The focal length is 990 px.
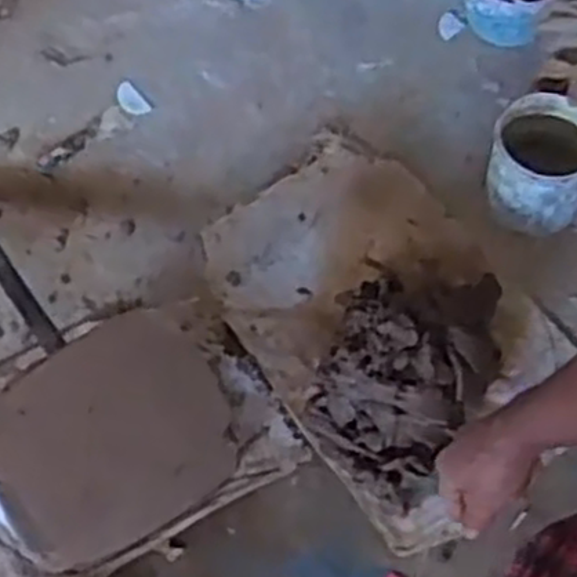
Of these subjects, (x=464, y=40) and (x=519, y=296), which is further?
(x=464, y=40)

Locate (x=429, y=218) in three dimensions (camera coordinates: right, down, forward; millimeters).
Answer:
(246, -121, 1718)

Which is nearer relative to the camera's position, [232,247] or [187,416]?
[187,416]

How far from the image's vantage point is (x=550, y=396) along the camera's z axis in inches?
25.07

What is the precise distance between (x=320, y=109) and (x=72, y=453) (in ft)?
2.570

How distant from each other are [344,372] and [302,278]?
261mm

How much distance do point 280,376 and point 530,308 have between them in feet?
1.406

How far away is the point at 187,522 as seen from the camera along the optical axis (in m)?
1.479

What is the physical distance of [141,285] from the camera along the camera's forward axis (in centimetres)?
170.0

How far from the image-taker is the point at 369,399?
144.4cm

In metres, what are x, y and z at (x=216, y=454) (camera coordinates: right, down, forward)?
(-0.102, 0.236, 1.405)

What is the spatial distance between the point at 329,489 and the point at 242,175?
582 mm

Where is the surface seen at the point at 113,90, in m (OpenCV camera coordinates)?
(-0.320, -0.364, 1.859)

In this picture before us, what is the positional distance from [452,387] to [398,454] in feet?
0.439

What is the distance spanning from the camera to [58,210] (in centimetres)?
176.2

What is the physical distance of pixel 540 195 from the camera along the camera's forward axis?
5.194ft

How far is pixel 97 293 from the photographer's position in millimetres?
1700

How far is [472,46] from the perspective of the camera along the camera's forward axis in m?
1.852

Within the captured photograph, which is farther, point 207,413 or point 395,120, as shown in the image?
point 395,120

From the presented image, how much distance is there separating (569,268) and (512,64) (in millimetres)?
413

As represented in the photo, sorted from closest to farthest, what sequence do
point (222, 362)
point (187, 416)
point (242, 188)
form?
point (187, 416), point (222, 362), point (242, 188)

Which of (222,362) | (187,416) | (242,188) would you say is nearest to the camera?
(187,416)

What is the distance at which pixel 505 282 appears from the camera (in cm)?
165.3
